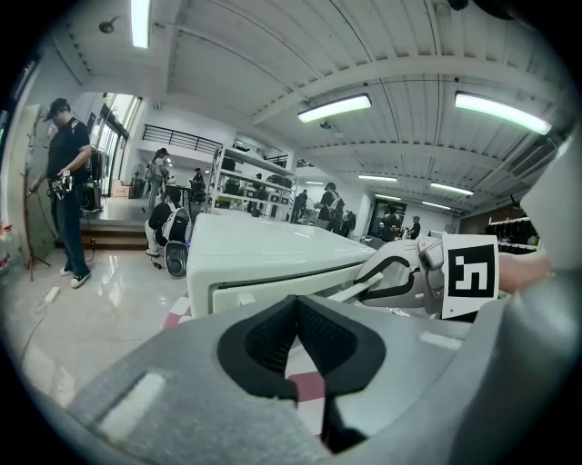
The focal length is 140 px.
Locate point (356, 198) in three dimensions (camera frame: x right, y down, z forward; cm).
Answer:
(225.0, -105.8, 459.7)

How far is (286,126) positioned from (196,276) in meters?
3.61

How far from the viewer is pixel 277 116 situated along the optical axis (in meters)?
2.40

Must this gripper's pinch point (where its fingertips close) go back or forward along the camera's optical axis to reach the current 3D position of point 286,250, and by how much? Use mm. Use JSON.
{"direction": "forward", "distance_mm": 79}

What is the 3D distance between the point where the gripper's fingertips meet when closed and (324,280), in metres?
0.08

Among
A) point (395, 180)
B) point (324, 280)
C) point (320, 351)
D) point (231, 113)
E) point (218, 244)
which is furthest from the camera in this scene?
point (395, 180)

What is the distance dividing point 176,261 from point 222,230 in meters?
1.83

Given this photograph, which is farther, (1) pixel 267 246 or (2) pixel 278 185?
(2) pixel 278 185

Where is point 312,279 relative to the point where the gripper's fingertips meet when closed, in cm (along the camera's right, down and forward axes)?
(1.5, 1.2, 5.7)

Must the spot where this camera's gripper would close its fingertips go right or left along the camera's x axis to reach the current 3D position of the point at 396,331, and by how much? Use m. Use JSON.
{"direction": "right", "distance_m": 0.042}

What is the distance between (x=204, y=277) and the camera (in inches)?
4.09

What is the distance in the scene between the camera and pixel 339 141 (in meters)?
3.01

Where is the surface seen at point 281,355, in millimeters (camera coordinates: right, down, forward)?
(-9, 91, 77)

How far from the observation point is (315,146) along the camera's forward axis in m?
3.64

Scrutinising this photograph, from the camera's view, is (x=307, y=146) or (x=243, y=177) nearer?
(x=243, y=177)

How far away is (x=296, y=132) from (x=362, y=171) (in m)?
2.64

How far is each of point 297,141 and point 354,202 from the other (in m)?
2.78

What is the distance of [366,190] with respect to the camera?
4.48 meters

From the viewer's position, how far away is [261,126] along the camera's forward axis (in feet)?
9.17

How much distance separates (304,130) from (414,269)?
357.7 centimetres

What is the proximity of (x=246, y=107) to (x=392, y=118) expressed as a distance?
276.8 centimetres

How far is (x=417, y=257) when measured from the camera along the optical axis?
0.479 feet

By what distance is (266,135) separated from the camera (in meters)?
2.95

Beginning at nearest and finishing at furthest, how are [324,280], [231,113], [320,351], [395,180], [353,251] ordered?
[320,351] < [324,280] < [353,251] < [231,113] < [395,180]

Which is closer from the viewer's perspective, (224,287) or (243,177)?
(224,287)

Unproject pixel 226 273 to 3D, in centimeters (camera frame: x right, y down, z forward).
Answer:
(-6.1, 4.2, 11.6)

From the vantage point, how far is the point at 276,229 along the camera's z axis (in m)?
0.30
